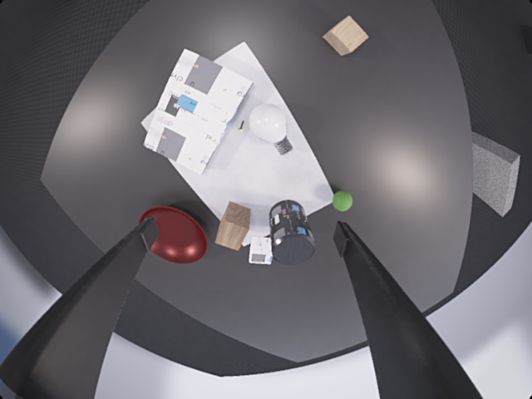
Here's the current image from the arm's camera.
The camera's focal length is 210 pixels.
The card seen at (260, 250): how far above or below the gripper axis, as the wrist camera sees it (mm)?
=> down: 269
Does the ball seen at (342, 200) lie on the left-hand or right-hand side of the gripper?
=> right
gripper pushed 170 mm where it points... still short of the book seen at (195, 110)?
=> yes
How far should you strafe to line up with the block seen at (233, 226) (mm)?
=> left: 43
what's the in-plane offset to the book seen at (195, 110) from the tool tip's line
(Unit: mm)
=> left: 96, up: 45
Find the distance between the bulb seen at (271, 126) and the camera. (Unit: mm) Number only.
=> 277
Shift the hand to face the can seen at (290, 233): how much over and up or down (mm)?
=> right: 50, down: 134
